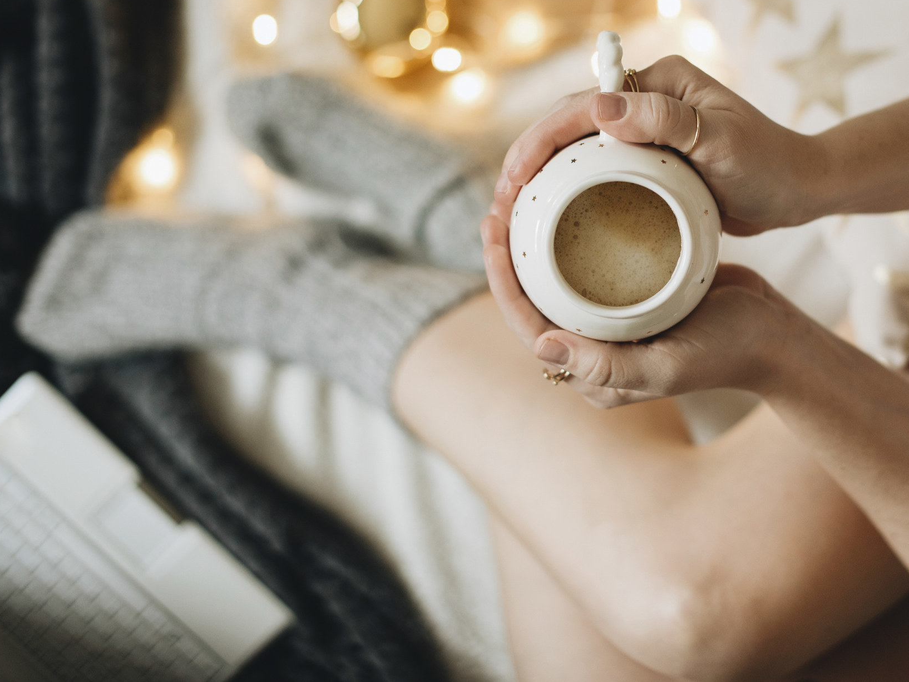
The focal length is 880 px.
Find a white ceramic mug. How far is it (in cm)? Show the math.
Position in the image: (597, 172)
Edge pixels: (514, 205), (717, 266)
Size in the image = √((717 − 514)² + (266 − 205)²) = 212 px
Physical size ≈ 10.0 cm
Distance from the camera = focal length × physical size ÷ size in the image = 880 × 10.0 ÷ 212 = 41.5 cm
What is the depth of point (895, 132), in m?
0.544
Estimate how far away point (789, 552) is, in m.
0.588
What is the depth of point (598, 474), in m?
0.612
